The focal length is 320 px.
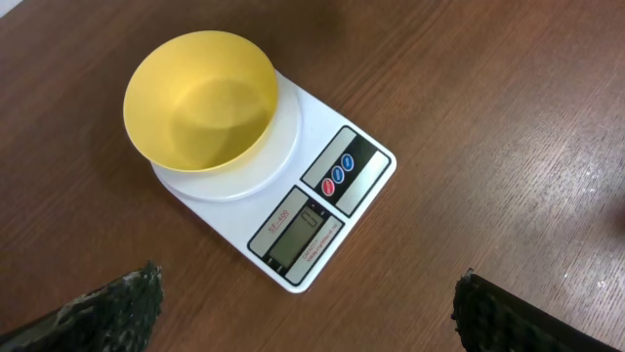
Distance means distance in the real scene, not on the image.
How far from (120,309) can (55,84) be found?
0.392 m

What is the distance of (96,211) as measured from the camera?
30.6 centimetres

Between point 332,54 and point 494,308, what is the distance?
0.316m

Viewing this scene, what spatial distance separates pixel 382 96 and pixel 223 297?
0.247 m

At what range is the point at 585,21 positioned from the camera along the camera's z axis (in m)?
0.346

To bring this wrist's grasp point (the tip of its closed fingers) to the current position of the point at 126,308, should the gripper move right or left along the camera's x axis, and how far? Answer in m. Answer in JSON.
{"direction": "left", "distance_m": 0.045}

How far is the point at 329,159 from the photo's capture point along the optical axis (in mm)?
288

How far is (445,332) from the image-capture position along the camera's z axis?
0.263 metres

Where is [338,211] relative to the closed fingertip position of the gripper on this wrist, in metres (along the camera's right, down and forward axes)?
(0.023, -0.003, 0.184)

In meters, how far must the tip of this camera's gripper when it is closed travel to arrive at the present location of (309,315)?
0.195

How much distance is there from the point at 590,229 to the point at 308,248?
25.5 centimetres

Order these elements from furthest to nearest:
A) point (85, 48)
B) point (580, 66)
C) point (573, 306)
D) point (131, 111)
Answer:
1. point (85, 48)
2. point (580, 66)
3. point (573, 306)
4. point (131, 111)

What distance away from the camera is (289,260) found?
0.267 m

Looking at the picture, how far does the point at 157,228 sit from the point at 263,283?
0.373ft

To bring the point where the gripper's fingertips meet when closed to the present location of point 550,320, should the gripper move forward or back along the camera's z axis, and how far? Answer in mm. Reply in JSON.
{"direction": "back", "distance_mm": 29}

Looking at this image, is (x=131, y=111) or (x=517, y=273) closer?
(x=131, y=111)

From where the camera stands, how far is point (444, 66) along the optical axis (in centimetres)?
33.6

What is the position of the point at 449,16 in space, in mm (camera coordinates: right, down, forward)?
(154, -181, 354)

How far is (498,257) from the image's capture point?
0.279 metres

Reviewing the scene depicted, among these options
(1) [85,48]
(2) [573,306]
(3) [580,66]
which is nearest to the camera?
(2) [573,306]

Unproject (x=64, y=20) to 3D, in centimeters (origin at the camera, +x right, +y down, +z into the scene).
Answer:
(-29.9, -18.8, 37.8)

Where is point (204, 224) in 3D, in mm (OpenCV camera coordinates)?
(-102, 45, 297)

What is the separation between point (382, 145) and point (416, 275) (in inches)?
4.73

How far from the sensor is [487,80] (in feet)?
1.080

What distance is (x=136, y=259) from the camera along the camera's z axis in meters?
0.291

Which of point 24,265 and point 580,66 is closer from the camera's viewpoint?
point 24,265
